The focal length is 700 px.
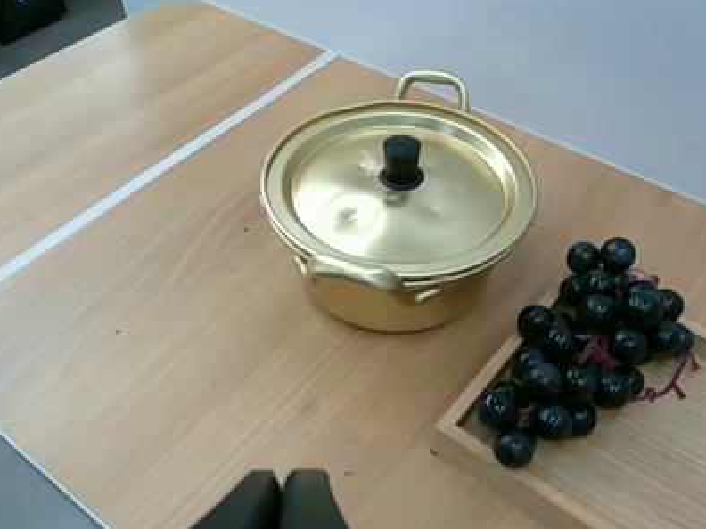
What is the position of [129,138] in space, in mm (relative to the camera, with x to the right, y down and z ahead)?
(-188, -106, 594)

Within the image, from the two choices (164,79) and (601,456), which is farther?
(164,79)

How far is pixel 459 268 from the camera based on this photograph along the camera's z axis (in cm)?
37.8

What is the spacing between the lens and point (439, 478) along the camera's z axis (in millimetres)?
369

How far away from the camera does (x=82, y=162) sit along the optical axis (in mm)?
570

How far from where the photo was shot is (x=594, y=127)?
555mm

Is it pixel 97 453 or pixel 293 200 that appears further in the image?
pixel 293 200

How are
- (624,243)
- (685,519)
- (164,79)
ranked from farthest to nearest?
(164,79)
(624,243)
(685,519)

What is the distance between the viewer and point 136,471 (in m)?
0.374

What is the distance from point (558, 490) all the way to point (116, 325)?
287 millimetres

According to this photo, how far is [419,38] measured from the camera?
614mm

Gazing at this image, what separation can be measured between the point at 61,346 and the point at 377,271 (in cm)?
21.7

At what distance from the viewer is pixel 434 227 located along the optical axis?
1.324ft

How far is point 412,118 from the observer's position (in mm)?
482

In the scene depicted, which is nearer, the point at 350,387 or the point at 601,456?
the point at 601,456

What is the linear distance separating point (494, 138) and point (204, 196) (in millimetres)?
223

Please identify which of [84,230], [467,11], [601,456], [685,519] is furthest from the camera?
[467,11]

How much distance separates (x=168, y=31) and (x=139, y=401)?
0.455 m

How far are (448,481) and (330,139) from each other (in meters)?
0.237

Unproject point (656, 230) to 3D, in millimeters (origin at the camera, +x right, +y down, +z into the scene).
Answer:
(224, -25, 509)

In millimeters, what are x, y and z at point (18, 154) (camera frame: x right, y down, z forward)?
(-274, -90, 578)

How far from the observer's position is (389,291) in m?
0.357

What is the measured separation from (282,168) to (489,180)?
130mm
